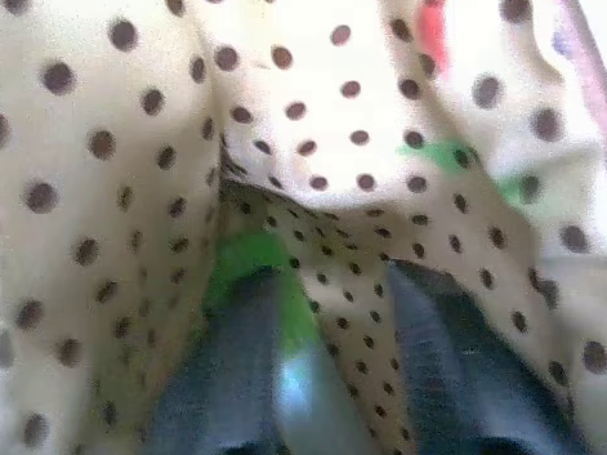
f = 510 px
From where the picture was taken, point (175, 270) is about 3.4 in away.
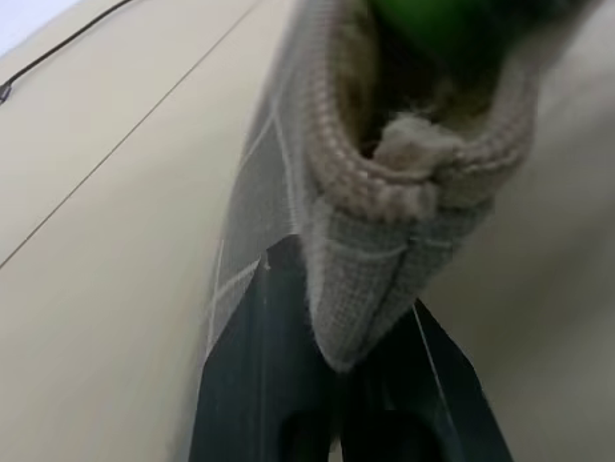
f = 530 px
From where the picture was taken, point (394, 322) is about 2.5 in away.
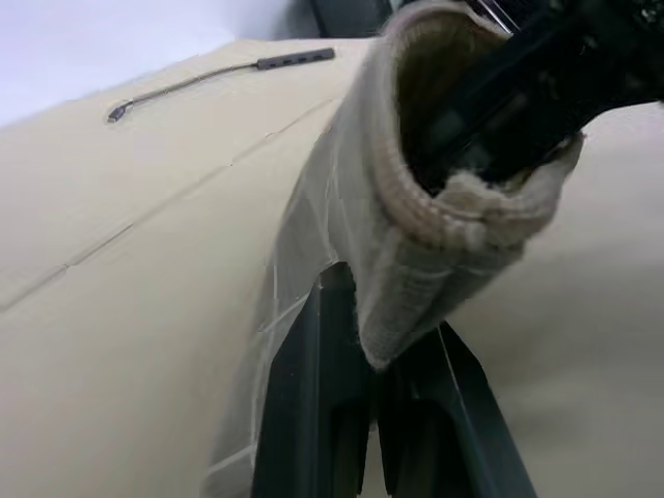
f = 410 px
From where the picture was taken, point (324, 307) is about 2.6 in away.
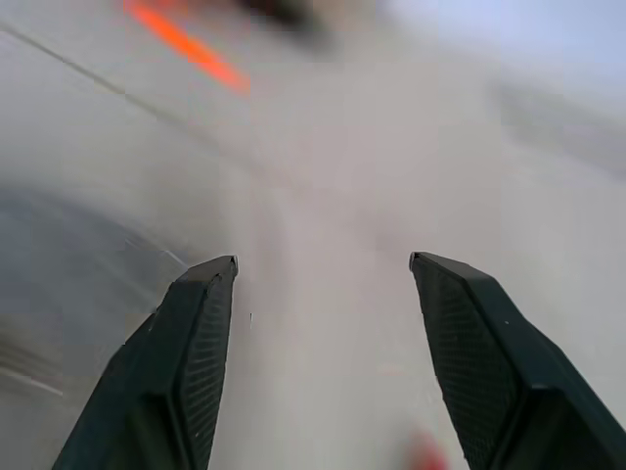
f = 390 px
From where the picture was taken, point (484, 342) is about 2.6 in away.
